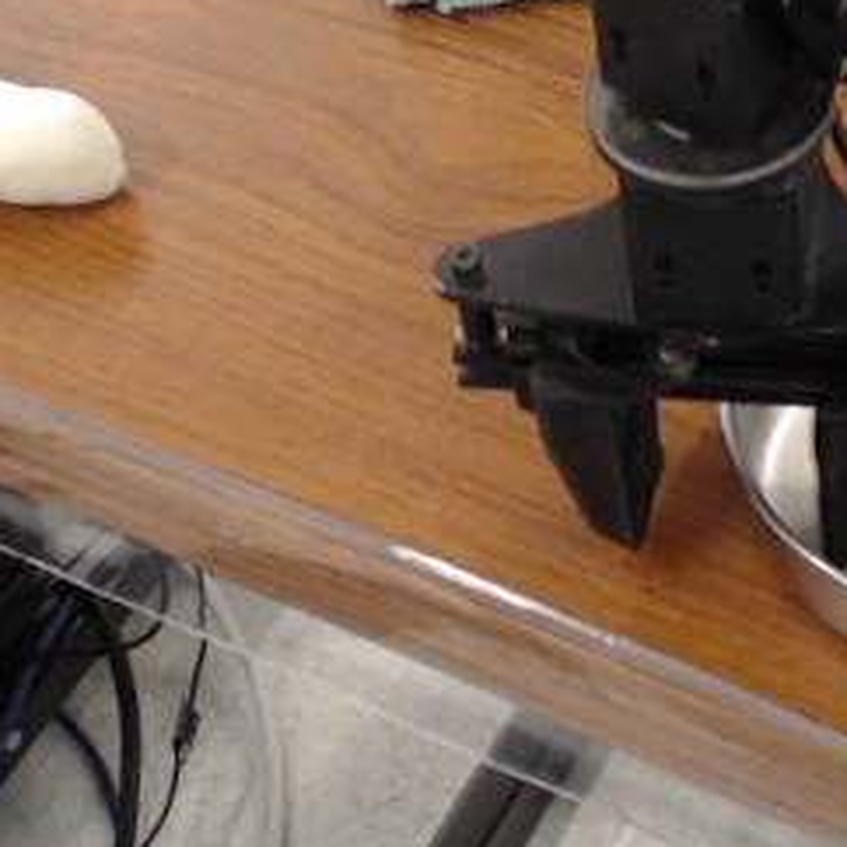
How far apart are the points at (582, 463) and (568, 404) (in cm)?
1.7
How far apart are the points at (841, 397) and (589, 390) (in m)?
0.044
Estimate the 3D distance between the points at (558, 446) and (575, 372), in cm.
1.8
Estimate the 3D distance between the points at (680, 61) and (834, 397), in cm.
8.2
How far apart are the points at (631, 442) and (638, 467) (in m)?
0.012
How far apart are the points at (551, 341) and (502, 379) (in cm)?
1.6
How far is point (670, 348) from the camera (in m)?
0.379
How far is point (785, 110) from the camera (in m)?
0.326
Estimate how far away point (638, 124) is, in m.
0.329
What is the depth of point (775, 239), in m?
0.341
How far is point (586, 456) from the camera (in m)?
0.383
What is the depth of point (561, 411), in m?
0.374
